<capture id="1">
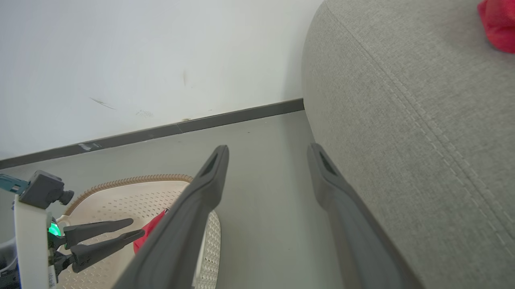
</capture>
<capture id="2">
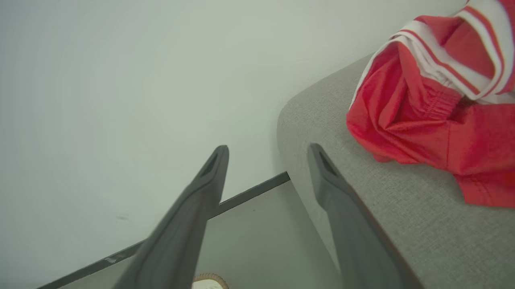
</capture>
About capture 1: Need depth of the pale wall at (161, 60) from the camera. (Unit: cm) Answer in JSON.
{"result_cm": 43.5}
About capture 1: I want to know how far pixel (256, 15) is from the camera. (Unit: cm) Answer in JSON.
{"result_cm": 37.4}
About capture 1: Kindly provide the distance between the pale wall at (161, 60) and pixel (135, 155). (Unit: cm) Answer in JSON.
{"result_cm": 32.8}
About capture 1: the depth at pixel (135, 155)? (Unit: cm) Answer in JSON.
{"result_cm": 61.2}
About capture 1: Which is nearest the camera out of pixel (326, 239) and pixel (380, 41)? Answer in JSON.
{"result": "pixel (380, 41)"}
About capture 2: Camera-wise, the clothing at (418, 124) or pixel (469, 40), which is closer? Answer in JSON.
{"result": "pixel (469, 40)"}
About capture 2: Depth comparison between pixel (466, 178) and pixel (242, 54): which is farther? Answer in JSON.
{"result": "pixel (242, 54)"}
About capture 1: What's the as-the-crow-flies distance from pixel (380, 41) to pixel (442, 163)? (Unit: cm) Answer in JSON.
{"result_cm": 12.4}
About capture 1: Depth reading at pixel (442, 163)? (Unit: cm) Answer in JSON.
{"result_cm": 11.6}
